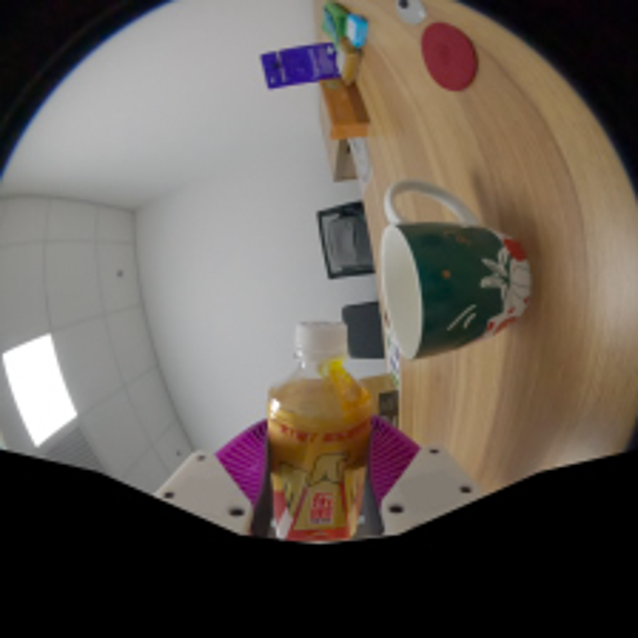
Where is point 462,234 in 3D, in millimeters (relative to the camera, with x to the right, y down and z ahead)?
(78, -45, 114)

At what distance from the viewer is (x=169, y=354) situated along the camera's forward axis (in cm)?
192.0

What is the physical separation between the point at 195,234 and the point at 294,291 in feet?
3.107

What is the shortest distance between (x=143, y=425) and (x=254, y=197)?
81.38 inches

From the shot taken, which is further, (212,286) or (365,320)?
(212,286)

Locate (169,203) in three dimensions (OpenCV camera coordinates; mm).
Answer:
(-1312, -990, 1694)

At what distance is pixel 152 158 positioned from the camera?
40.71 inches

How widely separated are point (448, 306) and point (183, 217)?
2157mm

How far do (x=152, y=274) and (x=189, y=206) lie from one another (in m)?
0.684

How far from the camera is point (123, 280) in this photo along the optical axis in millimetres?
1615

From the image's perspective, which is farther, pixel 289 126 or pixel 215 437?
pixel 215 437

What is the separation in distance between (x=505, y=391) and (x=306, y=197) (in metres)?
1.770

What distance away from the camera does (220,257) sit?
1.749 meters

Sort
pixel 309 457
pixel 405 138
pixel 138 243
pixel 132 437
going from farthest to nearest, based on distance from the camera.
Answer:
pixel 138 243 → pixel 132 437 → pixel 405 138 → pixel 309 457

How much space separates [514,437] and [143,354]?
7.853 ft

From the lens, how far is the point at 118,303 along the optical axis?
1526 millimetres

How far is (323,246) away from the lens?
1413 millimetres

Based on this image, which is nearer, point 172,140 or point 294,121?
point 172,140

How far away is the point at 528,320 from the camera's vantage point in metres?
0.125

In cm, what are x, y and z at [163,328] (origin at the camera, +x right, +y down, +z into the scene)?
(-138.5, 10.0, 188.3)

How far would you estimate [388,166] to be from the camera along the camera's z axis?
1.208ft

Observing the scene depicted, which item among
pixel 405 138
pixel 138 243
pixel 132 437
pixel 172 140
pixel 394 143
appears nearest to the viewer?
pixel 405 138

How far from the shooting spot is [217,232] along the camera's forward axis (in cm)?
171.7
